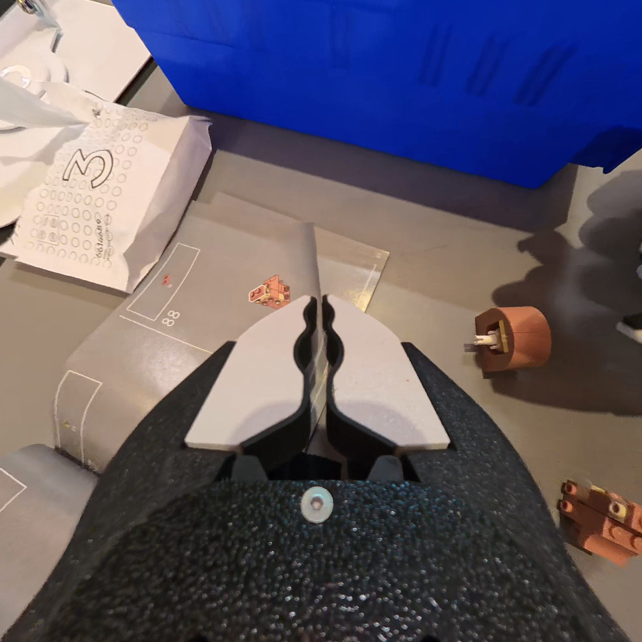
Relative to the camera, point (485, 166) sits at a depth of 0.17 m.
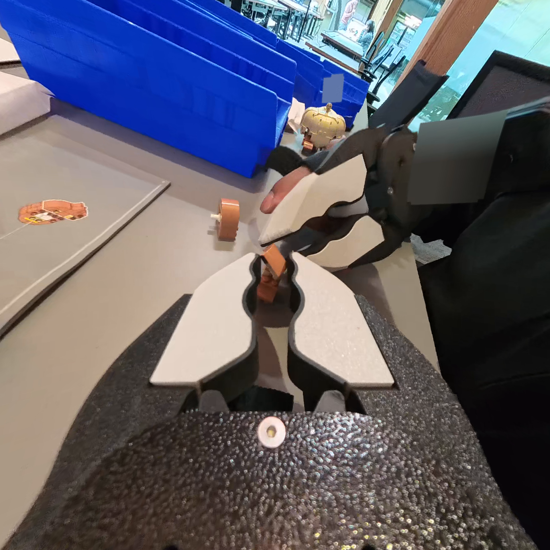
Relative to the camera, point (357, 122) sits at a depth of 0.89 m.
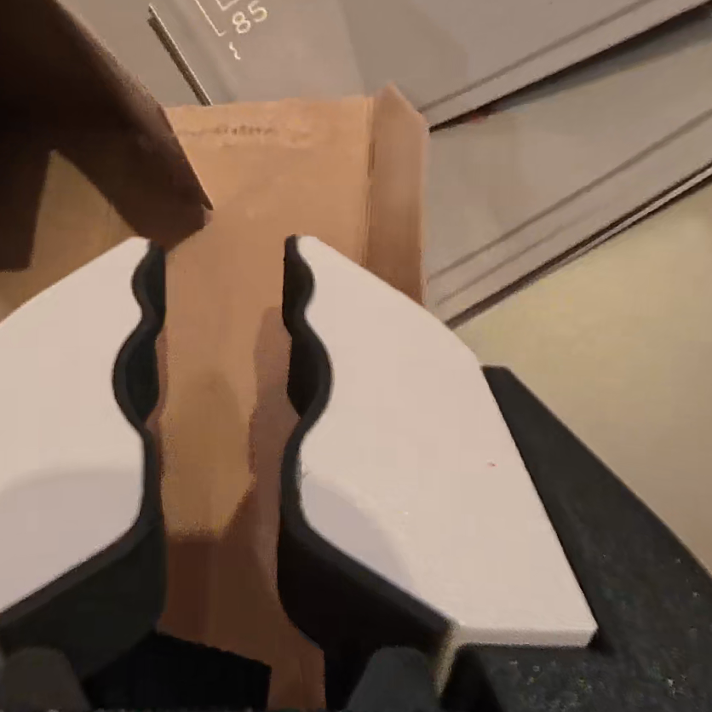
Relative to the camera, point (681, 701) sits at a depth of 0.07 m.
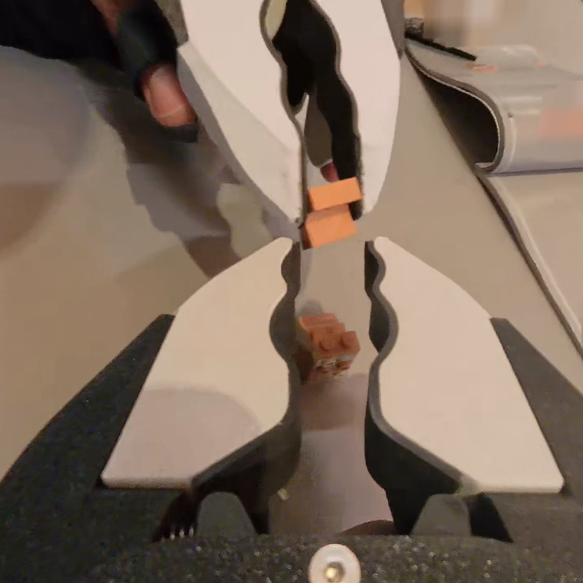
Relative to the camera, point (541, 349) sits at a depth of 0.20 m.
